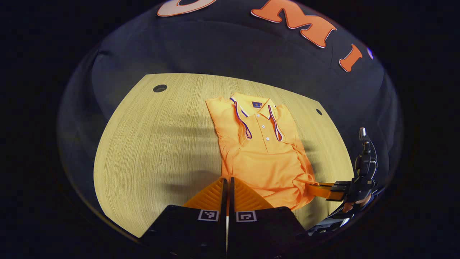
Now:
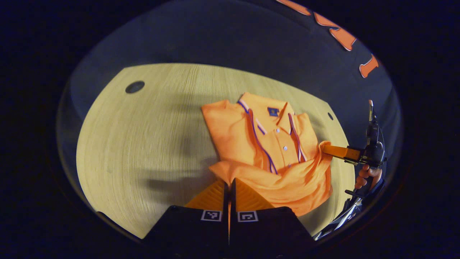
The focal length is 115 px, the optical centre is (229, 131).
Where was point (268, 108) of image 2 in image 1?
[253, 102]
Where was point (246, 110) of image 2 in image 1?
[234, 102]
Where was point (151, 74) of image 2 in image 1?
[170, 80]
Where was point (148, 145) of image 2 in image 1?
[171, 120]
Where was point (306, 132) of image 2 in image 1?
[284, 119]
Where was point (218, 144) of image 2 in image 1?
[215, 120]
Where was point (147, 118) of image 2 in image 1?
[171, 106]
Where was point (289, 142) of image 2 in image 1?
[267, 123]
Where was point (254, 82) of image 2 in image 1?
[244, 86]
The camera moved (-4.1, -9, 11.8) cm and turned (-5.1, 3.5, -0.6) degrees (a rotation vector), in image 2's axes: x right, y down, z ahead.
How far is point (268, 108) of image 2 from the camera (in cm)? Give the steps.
Match in image 1: (253, 102)
Lens distortion: too large to triangulate
Depth by eye ≈ 29.2 cm
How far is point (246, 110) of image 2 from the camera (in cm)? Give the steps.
Match in image 1: (234, 102)
Lens distortion: too large to triangulate
Depth by eye ≈ 25.0 cm
